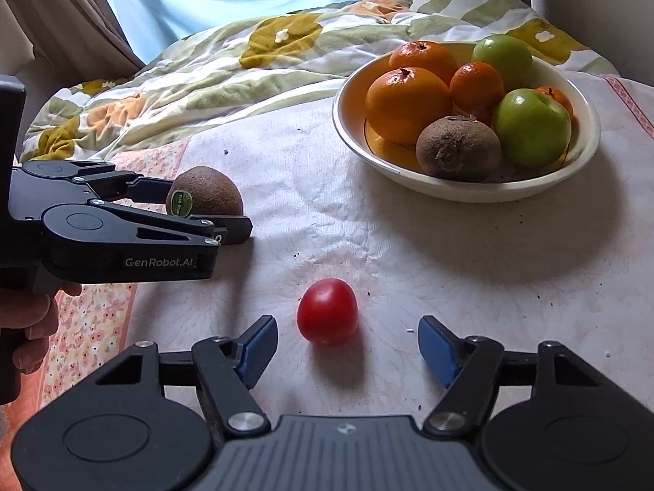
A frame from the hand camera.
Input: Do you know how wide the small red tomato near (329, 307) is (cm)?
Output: Roughly 3.0 cm.
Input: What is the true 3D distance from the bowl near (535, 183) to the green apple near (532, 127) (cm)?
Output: Roughly 3.6 cm.
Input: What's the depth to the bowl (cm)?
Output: Roughly 15.9 cm.
